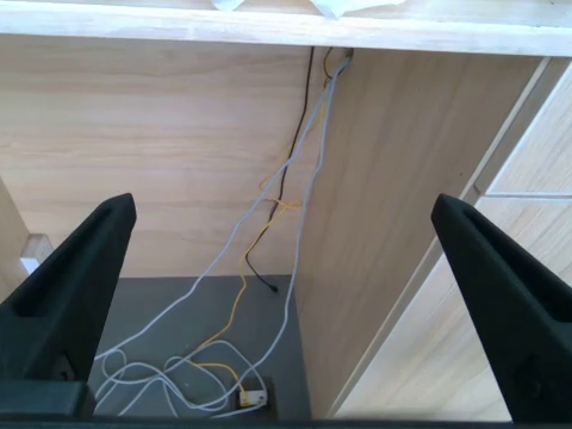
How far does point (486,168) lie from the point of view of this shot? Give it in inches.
It's about 14.4 in away.
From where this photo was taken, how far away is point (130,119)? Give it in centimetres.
Roughly 81.4 cm from the viewpoint.
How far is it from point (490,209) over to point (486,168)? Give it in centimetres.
~4.0 cm
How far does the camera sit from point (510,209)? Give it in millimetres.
About 381 mm from the camera.
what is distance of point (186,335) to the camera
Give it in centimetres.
Estimated at 106.0 cm.
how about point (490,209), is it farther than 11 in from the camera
yes
